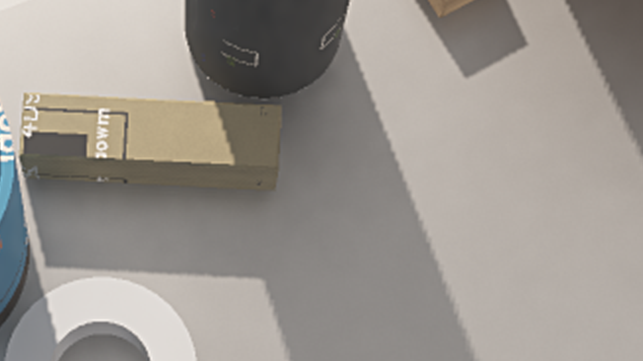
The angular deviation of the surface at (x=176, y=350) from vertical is 90°.
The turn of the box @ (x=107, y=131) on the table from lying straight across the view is 2°.
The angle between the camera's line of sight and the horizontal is 73°.
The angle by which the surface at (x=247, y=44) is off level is 90°.
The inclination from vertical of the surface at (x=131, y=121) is 90°.
